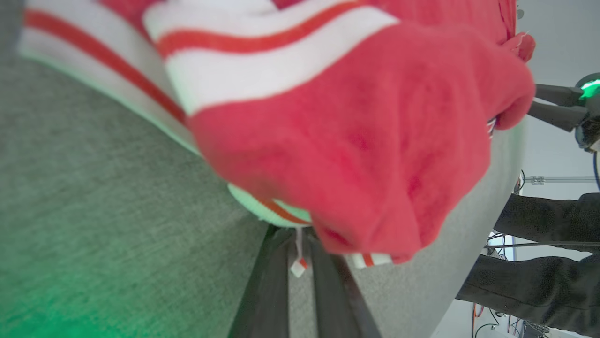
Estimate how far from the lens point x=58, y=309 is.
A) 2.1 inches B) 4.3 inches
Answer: A
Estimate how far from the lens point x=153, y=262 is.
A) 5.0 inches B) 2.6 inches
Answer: B
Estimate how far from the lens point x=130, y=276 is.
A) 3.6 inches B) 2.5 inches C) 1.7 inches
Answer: B
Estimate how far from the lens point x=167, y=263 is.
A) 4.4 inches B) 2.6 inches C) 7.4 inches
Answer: B
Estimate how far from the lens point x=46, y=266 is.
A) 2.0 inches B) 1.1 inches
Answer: A
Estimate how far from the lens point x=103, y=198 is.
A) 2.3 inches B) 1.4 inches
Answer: A
